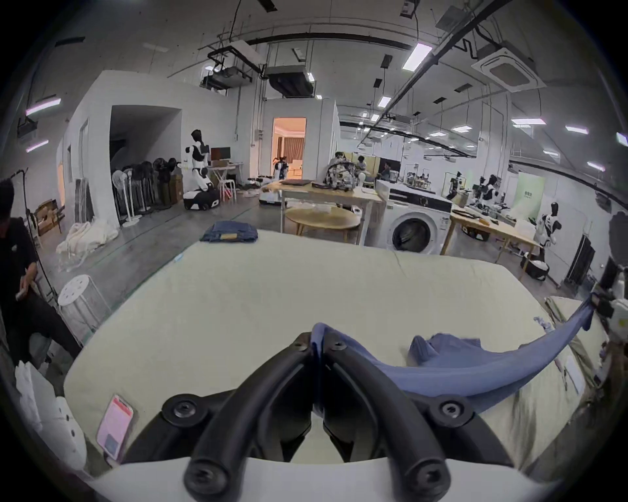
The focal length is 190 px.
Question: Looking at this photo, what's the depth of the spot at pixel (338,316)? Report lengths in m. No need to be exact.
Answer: 0.5

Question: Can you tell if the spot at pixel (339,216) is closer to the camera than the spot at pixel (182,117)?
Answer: yes

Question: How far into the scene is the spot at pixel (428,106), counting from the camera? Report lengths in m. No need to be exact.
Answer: 5.7

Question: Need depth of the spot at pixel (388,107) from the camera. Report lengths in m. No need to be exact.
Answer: 5.6

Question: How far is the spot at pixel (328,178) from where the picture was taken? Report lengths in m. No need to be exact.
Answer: 1.6

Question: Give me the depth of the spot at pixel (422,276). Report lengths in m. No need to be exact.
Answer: 0.7

